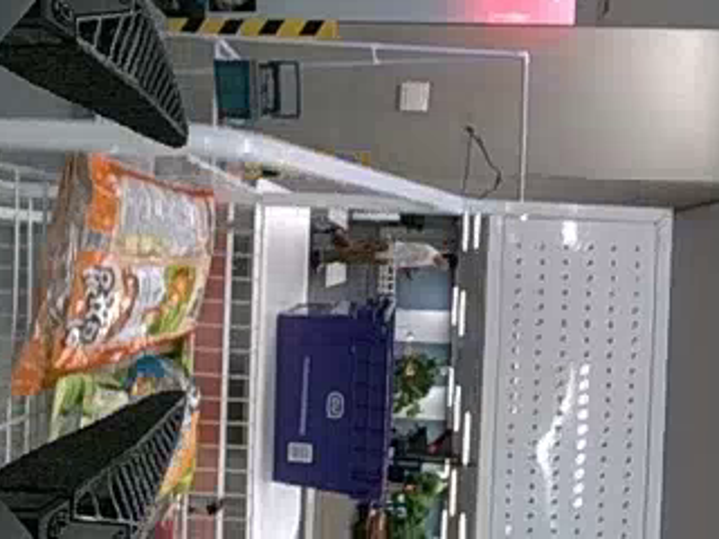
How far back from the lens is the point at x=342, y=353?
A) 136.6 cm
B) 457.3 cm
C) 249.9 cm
A) 136.6 cm
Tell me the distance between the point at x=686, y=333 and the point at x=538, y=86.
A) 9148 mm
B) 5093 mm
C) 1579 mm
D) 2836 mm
C) 1579 mm
